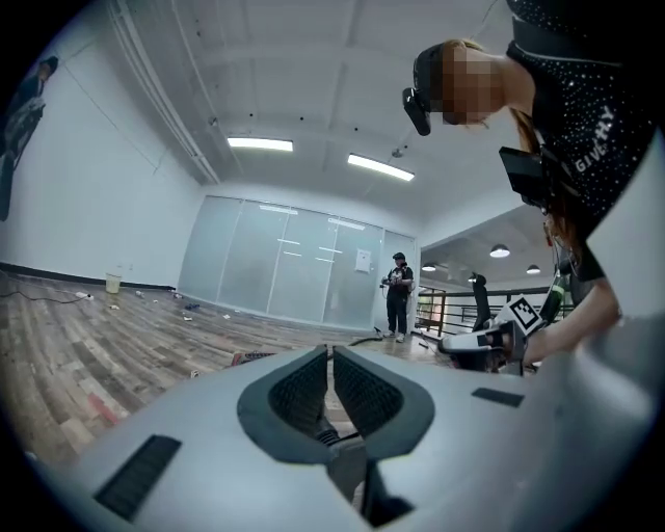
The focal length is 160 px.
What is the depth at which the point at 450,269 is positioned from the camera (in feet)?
18.396

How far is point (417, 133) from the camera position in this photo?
2327 mm

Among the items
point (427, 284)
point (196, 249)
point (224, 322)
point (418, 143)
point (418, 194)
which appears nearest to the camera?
point (224, 322)

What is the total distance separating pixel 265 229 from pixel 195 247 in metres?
1.761

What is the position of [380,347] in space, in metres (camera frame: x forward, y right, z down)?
(2.109, 0.726, 1.205)

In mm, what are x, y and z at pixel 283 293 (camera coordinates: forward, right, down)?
(3108, -994, 561)

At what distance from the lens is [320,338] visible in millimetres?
2229

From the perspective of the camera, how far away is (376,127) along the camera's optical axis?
243.9cm

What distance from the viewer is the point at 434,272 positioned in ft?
19.491

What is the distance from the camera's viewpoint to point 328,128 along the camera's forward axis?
8.499 ft

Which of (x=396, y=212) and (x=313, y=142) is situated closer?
(x=313, y=142)

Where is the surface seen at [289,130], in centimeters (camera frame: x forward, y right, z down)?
(255.0, -86.2, -278.1)

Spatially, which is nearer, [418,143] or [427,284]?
[418,143]

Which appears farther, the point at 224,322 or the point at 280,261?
the point at 280,261

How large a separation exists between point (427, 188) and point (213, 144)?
5460 mm

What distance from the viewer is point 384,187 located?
383.5 centimetres

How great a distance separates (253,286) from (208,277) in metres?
1.094

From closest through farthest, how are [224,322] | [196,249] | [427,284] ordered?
[224,322]
[196,249]
[427,284]

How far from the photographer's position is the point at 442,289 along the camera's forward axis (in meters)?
6.598

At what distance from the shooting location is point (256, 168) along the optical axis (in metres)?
3.411

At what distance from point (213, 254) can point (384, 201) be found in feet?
14.263

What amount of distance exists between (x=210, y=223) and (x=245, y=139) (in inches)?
81.46

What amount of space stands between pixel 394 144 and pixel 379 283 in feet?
10.056
